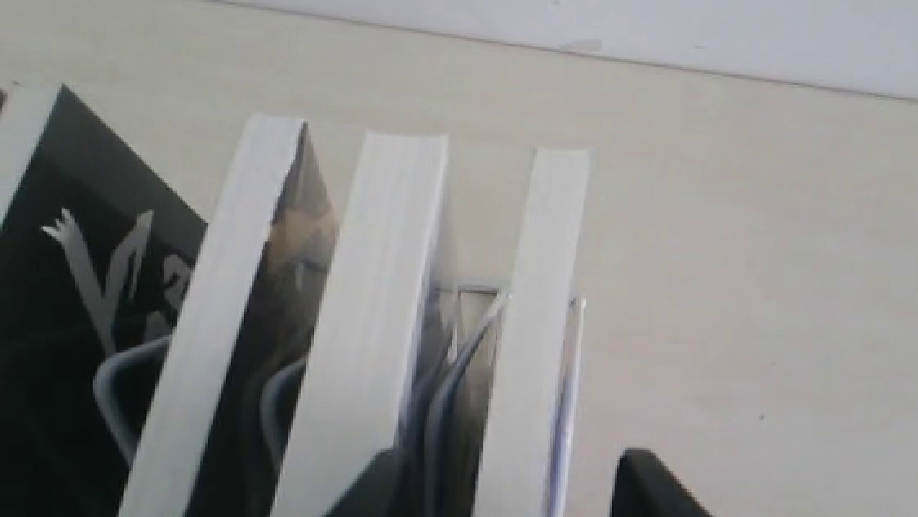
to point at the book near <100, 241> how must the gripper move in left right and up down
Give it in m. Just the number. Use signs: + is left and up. 0.096, 0.017
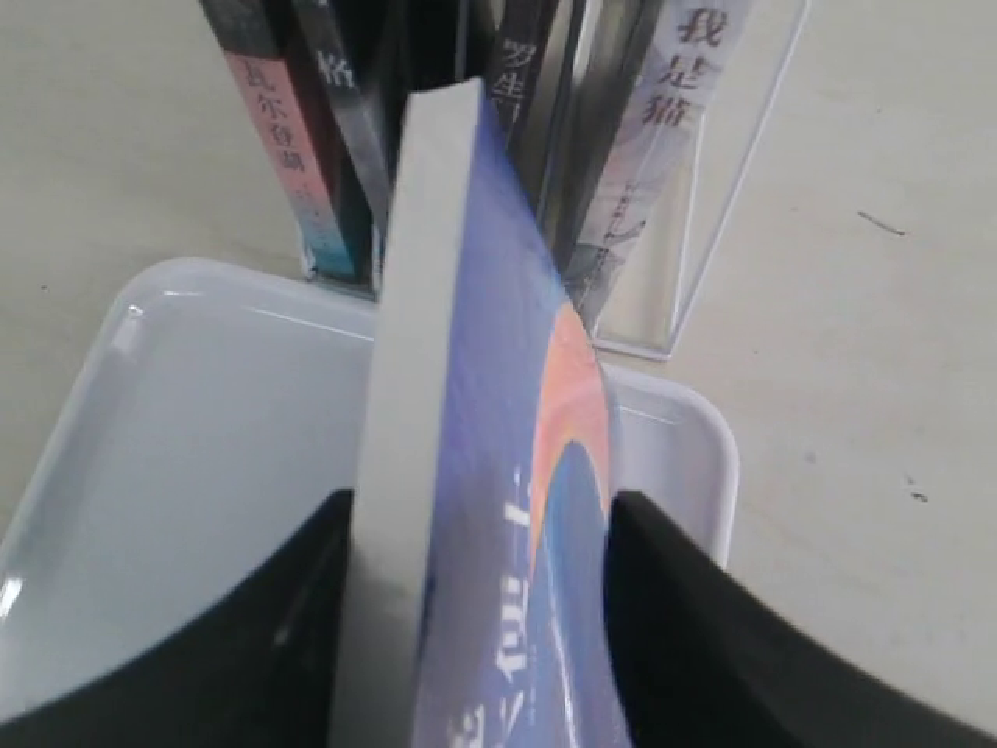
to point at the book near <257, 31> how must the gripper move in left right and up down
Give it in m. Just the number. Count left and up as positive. 0.057, 0.077
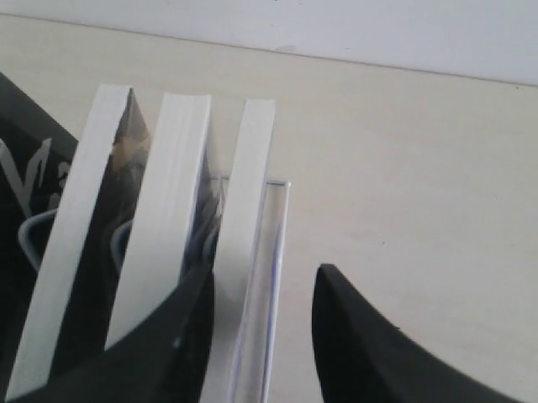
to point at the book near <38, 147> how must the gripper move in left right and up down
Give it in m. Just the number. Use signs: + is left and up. 0.101, 0.022
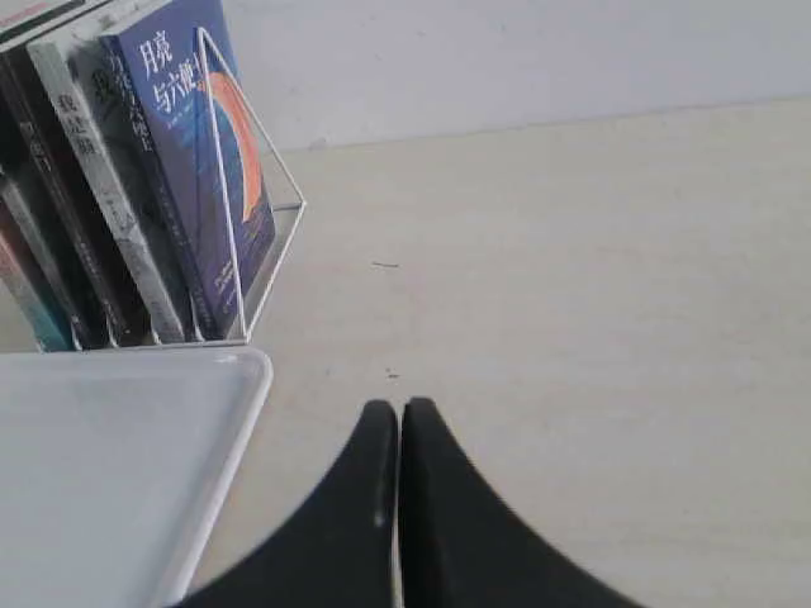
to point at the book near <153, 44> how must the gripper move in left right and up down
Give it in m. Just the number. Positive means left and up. 0.140, 0.071
